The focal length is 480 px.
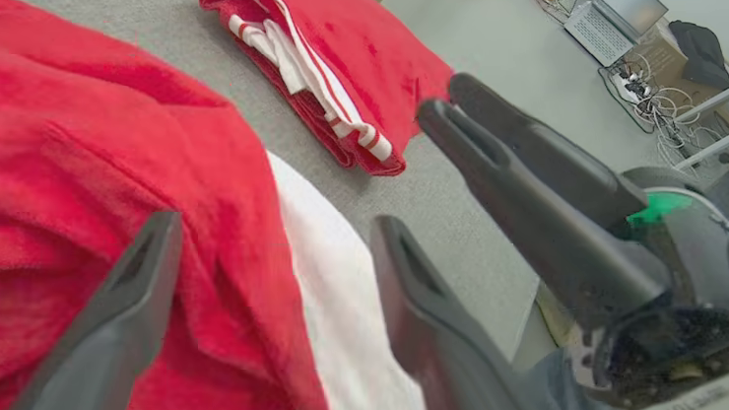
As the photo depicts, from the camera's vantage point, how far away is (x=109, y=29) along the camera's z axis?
0.233 metres

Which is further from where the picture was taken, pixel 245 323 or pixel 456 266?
pixel 456 266

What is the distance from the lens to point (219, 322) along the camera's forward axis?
0.448 feet

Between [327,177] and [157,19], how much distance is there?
13.7 centimetres

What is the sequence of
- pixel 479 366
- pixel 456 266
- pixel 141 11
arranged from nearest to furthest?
pixel 479 366, pixel 141 11, pixel 456 266

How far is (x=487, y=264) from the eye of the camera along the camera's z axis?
1.146 feet

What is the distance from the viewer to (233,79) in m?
0.271

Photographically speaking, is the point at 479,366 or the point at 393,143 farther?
the point at 393,143

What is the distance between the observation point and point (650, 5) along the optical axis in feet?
7.953

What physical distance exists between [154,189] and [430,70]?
28.5 cm

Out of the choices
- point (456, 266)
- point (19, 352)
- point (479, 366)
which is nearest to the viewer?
point (479, 366)

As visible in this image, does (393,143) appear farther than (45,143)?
Yes

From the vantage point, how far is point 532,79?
6.982 ft

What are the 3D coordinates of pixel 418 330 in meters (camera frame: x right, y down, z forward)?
(0.009, 0.022, 0.086)

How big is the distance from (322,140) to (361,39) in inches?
3.39

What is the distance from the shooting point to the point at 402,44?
361 mm

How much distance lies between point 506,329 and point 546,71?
7.057 feet

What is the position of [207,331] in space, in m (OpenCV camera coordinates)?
(-0.045, 0.037, 0.133)

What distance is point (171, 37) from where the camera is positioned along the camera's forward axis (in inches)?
10.20

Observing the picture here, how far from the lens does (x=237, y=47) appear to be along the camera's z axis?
29.0 cm

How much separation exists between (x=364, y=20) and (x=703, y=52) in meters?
2.772

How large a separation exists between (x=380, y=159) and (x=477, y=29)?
6.695ft

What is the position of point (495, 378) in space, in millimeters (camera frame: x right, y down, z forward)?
(19, 26, 76)
